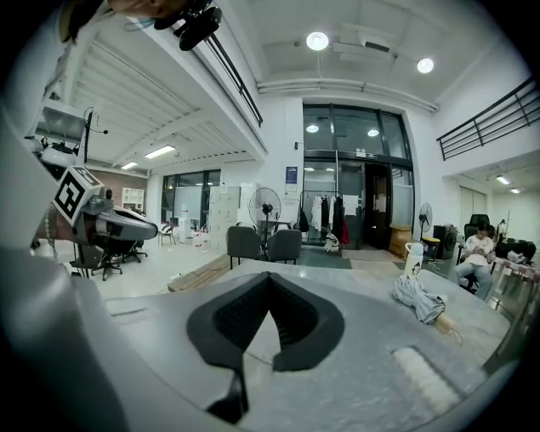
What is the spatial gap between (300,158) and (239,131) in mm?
1760

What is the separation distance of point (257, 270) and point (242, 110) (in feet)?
7.637

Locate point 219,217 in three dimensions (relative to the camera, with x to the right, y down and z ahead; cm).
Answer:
(-132.5, 4.0, 326.1)

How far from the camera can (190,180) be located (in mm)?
4270

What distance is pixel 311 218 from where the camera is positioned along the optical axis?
10.823ft

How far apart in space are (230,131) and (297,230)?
6.525 feet

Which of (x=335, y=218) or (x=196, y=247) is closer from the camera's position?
(x=335, y=218)

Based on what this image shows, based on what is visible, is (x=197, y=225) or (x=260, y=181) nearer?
(x=260, y=181)

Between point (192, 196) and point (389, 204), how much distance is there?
6.409 m

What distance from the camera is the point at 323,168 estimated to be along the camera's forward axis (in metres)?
3.256

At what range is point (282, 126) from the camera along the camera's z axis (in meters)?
3.140

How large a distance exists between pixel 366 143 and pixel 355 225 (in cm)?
248.9

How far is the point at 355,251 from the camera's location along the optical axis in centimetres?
304.6

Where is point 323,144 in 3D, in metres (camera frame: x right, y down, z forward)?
(1.541, -2.024, 3.214)

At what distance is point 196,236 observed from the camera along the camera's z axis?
327.6 centimetres

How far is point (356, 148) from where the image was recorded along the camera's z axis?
119.52 inches

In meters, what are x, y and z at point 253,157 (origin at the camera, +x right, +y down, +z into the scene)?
(-0.425, -1.524, 3.152)

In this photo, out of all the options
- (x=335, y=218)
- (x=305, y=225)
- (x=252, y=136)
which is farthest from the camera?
(x=305, y=225)

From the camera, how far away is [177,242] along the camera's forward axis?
369.2 centimetres

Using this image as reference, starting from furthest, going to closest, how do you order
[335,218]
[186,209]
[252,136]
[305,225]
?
[186,209] > [305,225] > [335,218] > [252,136]

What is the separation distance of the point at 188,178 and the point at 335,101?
574.1 centimetres

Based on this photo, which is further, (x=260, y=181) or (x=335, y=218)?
(x=260, y=181)

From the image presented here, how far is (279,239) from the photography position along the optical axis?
146.5 cm
